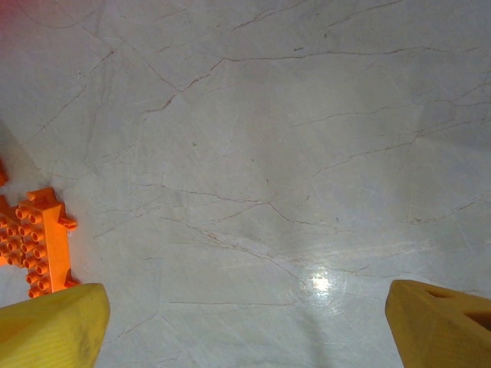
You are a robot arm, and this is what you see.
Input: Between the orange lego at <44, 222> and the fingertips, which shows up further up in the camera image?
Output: The orange lego at <44, 222>
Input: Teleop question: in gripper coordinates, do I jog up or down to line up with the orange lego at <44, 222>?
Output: Down
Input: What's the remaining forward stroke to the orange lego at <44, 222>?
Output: 0.137 m
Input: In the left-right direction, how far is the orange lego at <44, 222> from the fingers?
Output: Left: 0.163 m
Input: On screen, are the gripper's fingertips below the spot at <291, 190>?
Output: Yes
